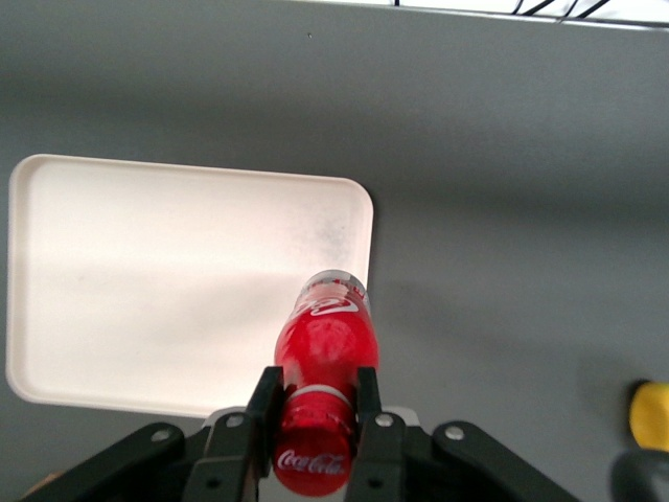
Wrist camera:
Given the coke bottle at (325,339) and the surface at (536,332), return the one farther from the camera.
the surface at (536,332)

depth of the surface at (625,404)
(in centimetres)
roughly 44.0 cm

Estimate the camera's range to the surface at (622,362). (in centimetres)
roughly 43.5 cm

